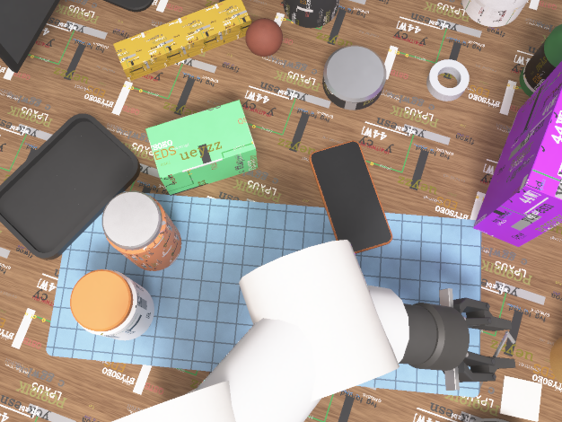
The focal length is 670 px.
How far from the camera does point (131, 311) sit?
0.741m

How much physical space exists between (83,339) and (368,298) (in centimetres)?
44.1

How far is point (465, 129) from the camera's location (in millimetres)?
918

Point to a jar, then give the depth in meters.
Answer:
(141, 231), 0.729 meters

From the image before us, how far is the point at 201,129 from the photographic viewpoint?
0.830 metres

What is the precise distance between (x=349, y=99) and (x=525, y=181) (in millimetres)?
279

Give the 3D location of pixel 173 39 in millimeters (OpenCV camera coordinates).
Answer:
(-148, -236, 911)

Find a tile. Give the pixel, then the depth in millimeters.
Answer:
[521,399], 828 millimeters

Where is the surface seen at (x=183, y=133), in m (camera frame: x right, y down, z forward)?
(-0.122, -0.097, 0.829)

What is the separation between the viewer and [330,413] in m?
0.827

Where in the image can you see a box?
(183, 38)

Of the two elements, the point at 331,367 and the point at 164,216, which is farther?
the point at 164,216

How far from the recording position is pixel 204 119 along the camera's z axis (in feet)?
2.735

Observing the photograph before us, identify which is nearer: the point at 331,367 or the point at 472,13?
the point at 331,367

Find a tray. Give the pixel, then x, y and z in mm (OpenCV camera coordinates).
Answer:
(64, 186), at (-295, -34, 896)

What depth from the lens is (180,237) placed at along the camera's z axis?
87.2cm

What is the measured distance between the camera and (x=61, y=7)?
96.6 centimetres

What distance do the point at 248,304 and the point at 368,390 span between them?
319 mm

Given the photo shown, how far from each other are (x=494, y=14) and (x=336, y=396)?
0.553 m

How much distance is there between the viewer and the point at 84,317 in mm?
723
